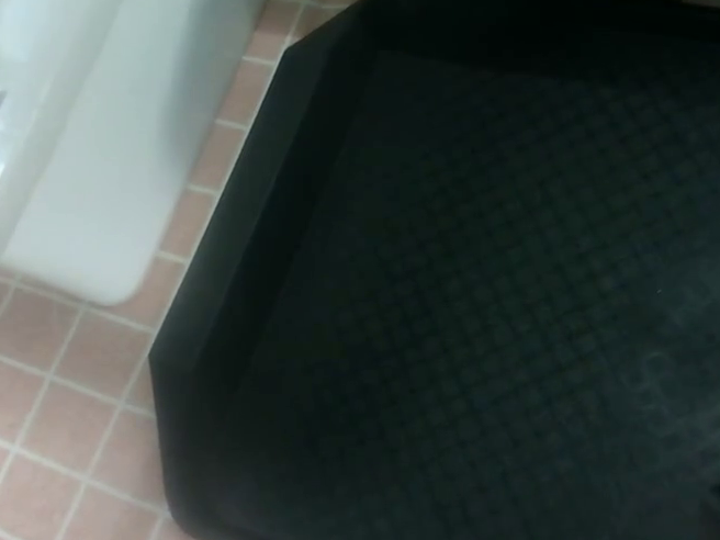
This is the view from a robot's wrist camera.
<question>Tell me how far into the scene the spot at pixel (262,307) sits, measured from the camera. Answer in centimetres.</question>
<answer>48.8</answer>
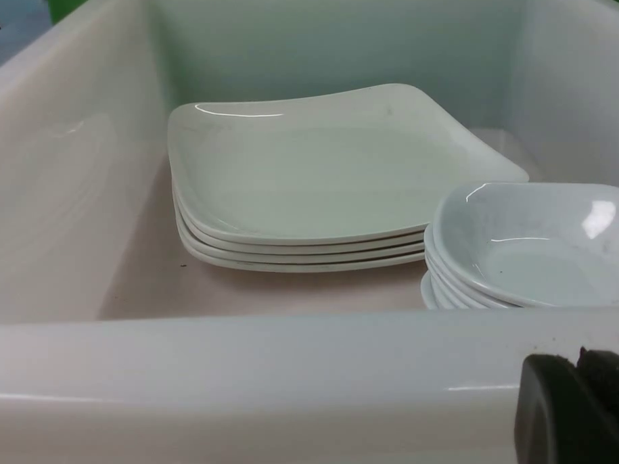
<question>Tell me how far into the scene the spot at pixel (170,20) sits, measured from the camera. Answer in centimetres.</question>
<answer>55.3</answer>
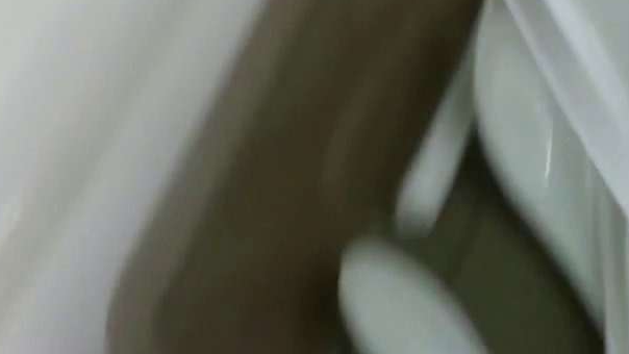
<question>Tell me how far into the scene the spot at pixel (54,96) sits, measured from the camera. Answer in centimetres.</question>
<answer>24.6</answer>
